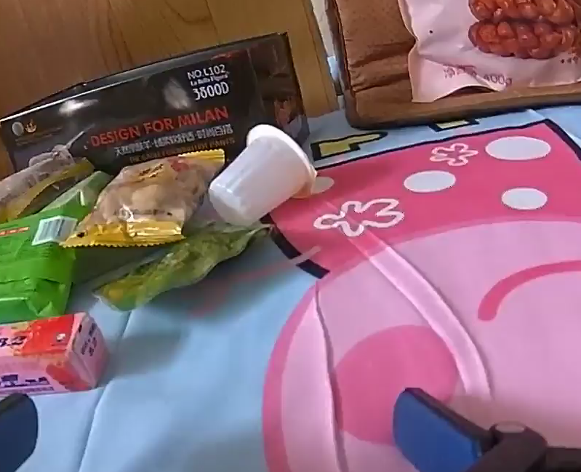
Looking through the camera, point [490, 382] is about 151 mm away.
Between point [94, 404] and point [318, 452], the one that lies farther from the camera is point [94, 404].
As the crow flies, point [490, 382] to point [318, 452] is 56 mm.
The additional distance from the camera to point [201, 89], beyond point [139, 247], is 57 mm.
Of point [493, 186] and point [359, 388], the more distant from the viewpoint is point [493, 186].
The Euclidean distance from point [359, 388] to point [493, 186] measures 146 mm.
